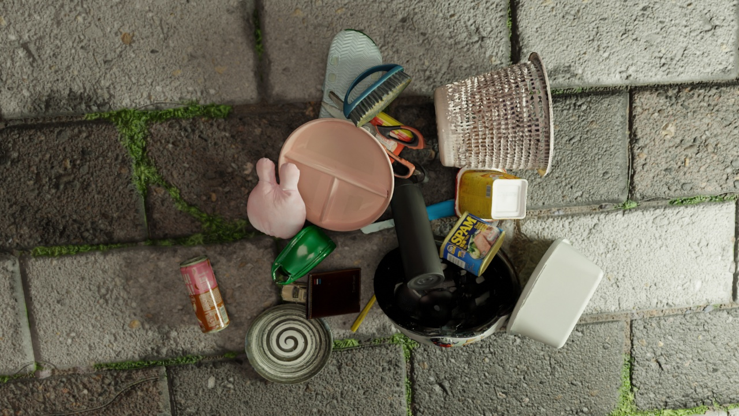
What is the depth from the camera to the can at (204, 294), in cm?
104.6
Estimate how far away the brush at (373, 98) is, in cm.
94.4
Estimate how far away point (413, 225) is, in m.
0.954
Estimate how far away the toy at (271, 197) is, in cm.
102.2
